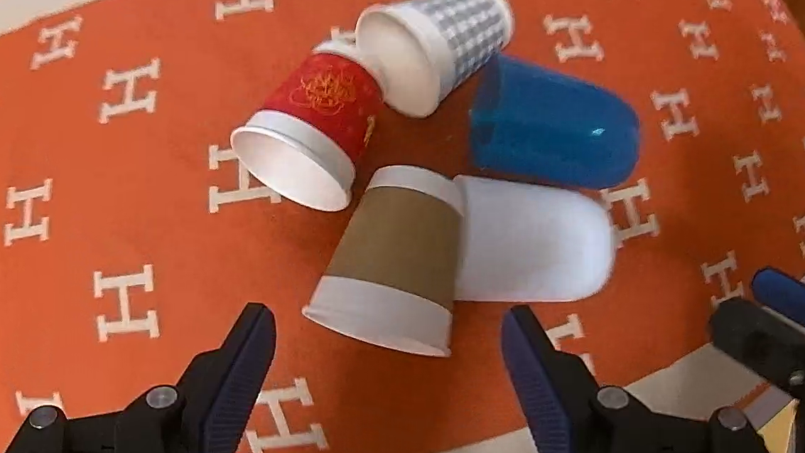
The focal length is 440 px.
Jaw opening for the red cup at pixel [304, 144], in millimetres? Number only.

58

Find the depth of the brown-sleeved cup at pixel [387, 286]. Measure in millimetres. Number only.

192

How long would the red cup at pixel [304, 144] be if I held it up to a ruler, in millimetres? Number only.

91

